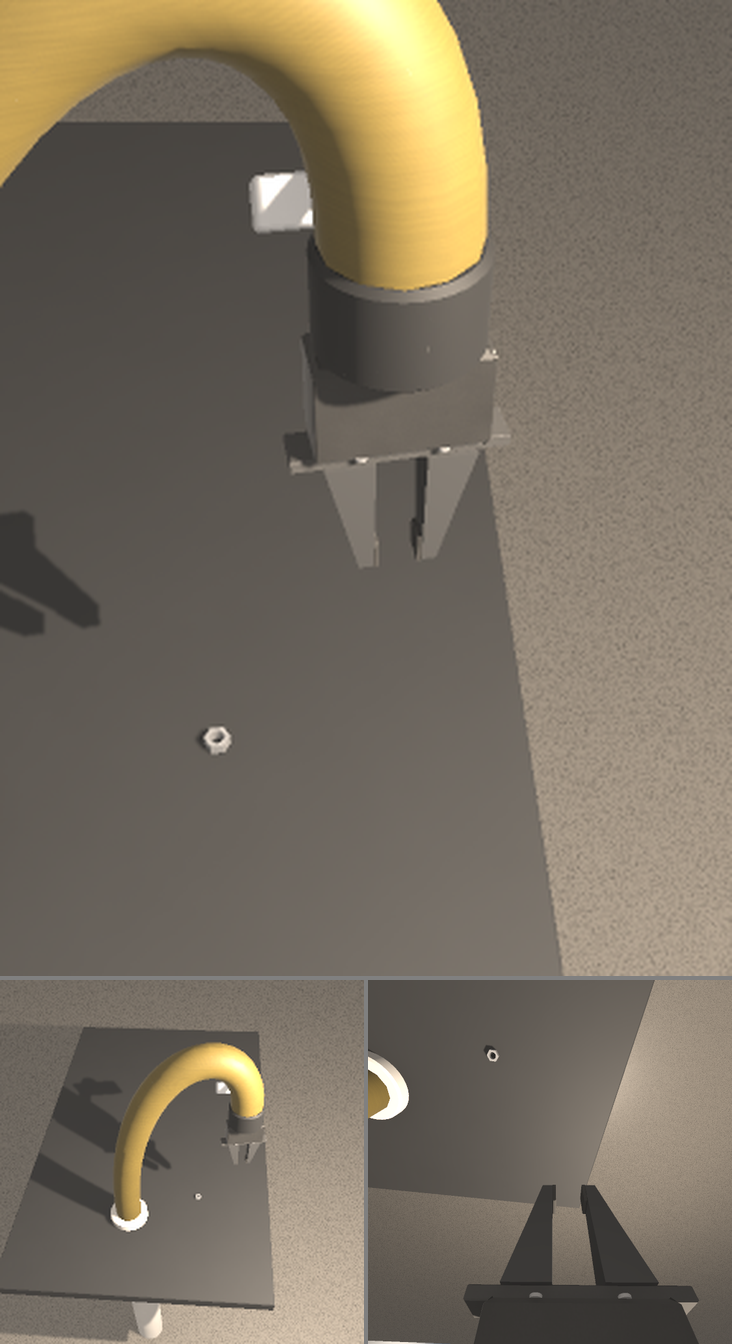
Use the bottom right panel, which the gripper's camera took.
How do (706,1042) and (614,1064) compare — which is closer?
(614,1064)

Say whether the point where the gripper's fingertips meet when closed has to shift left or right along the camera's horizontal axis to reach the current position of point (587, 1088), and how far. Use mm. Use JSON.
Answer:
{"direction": "right", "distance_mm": 41}

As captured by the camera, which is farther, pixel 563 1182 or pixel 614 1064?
pixel 563 1182

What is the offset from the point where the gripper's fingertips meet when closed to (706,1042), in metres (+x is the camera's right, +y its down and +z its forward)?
(0.679, -0.551, 0.779)

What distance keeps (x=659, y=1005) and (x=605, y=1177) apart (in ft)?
2.977

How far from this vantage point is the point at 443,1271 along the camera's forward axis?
6.751 ft

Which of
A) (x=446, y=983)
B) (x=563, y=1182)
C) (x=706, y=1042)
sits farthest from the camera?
(x=706, y=1042)

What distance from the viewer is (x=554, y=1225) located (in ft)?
5.435

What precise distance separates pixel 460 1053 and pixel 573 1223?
5.028 ft

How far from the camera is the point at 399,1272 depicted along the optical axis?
2.061m

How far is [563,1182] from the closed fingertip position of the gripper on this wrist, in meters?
0.261

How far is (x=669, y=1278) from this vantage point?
216.0cm

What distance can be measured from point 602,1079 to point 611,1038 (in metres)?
0.050

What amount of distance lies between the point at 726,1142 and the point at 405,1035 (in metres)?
1.549

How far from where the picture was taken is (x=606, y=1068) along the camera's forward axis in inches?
11.20

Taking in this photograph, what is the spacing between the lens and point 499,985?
0.767 ft

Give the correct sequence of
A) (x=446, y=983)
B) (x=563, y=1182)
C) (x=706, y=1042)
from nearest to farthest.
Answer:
(x=446, y=983) < (x=563, y=1182) < (x=706, y=1042)

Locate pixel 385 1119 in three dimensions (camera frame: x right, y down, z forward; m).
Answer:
(-0.258, -0.066, 0.327)

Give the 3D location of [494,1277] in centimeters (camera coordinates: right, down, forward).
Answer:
(-56.1, 117.9, 212.9)

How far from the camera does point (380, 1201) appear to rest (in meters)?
1.492

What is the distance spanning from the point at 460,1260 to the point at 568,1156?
202.3 cm

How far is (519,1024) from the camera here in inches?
10.04

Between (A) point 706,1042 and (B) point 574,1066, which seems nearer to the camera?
(B) point 574,1066

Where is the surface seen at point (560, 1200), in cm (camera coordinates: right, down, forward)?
(2.2, 8.0, 43.2)

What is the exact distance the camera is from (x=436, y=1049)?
0.270 m

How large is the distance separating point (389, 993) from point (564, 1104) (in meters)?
0.241
